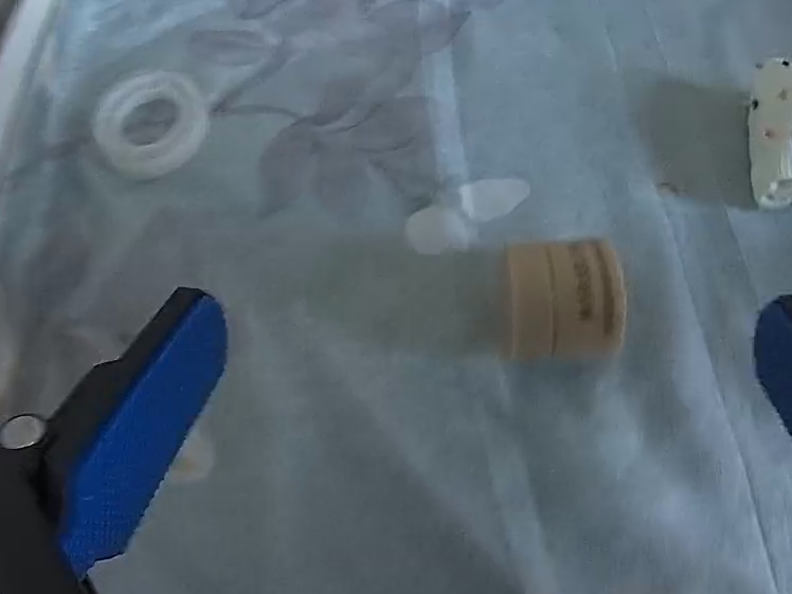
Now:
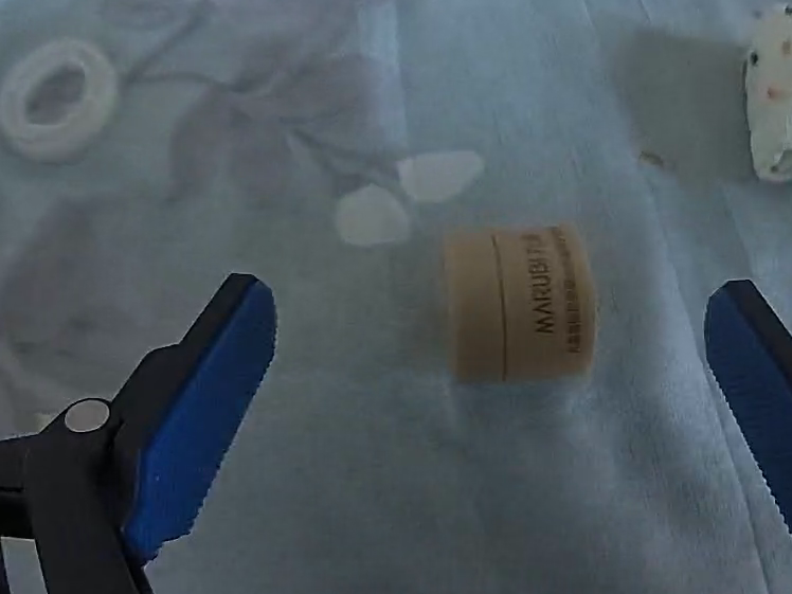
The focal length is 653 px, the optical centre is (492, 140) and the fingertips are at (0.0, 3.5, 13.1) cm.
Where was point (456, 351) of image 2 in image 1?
[516, 337]
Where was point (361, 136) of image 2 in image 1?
[427, 164]
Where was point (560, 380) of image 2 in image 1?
[593, 365]
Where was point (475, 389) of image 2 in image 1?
[525, 370]
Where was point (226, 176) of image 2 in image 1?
[309, 195]
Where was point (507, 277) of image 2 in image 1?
[558, 280]
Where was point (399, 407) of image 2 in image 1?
[463, 384]
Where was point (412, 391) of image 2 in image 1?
[473, 371]
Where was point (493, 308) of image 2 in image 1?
[546, 304]
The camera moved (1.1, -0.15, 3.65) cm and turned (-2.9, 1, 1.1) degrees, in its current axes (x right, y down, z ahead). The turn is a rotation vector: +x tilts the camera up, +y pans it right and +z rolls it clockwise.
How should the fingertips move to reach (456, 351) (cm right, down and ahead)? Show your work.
Match in image 1: (516, 337)
Lens distortion: small
Without the rotation = (516, 337) rotated by (2.9, -1, -1.1) degrees = (508, 301)
Parallax in x = 508 - 456 = 52 px
Pixels from centre = 508 - 492 = 16 px
Depth = (focal length × move right - pixels from centre × move ahead) / parallax = (653 × 1.1 - 16 × 3.65) / 52 = (718.3 - 58.4) / 52 = 659.9 / 52 = 12.7 cm
Right of the camera ≈ -0.7 cm
Down from the camera ≈ 4.3 cm
Offset = (right, down, depth) - fingertips = (-0.7, 4.3, 12.7) - (0.0, 3.5, 13.1) = (-0.7, 0.8, -0.4) cm
Would the fingertips close on that exact spot? yes
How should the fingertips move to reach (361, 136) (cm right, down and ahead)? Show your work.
Match in image 1: (427, 164)
Lens distortion: small
Without the rotation = (427, 164) rotated by (2.9, -1, -1.1) degrees = (416, 132)
Parallax in x = 416 - 361 = 55 px
Pixels from centre = 416 - 492 = -76 px
Depth = (focal length × move right - pixels from centre × move ahead) / parallax = (653 × 1.1 - (-76) × 3.65) / 55 = (718.3 - (-277.4)) / 55 = 995.7 / 55 = 18.1 cm
Right of the camera = (x - centre x) × depth / focal length = (361 - 492) × 18.1 / 653 = -3.6 cm
Down from the camera = (y - centre y) × depth / focal length = (136 - 140) × 18.1 / 653 = -0.1 cm
Offset = (right, down, depth) - fingertips = (-3.6, -0.1, 18.1) - (0.0, 3.5, 13.1) = (-3.6, -3.6, 5.0) cm
Would the fingertips close on that exact spot? no
